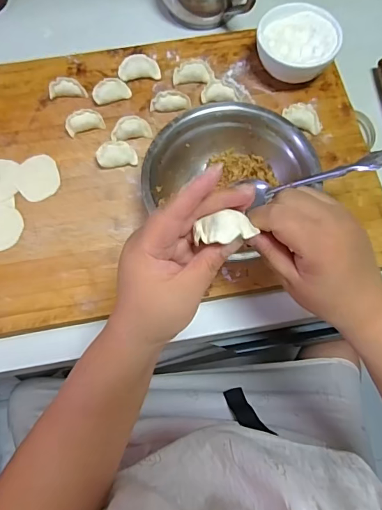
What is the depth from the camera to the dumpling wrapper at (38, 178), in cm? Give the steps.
Opposite edges: (37, 155), (37, 202)
True size across the line of sight: about 5.5 cm
Size in pixels = 202 - 155 = 47 px
Focal length: about 410 px
Distance from the camera = focal length * true size / size in pixels = 410 * 5.5 / 47 = 48.0 cm
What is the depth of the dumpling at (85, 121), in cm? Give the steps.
Opposite edges: (64, 127), (102, 117)
True size across the line of sight: about 4.6 cm
Size in pixels = sqrt((102 - 64)^2 + (127 - 117)^2) = 39 px
Distance from the camera = focal length * true size / size in pixels = 410 * 4.6 / 39 = 48.4 cm
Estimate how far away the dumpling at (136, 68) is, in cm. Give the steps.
Opposite edges: (117, 71), (160, 68)
True size across the line of sight: about 5.4 cm
Size in pixels = sqrt((160 - 117)^2 + (71 - 68)^2) = 43 px
Distance from the camera = focal length * true size / size in pixels = 410 * 5.4 / 43 = 51.5 cm
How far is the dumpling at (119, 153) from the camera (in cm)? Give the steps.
Opposite edges: (95, 157), (137, 153)
True size across the line of sight: about 4.9 cm
Size in pixels = sqrt((137 - 95)^2 + (157 - 153)^2) = 42 px
Distance from the camera = focal length * true size / size in pixels = 410 * 4.9 / 42 = 47.8 cm
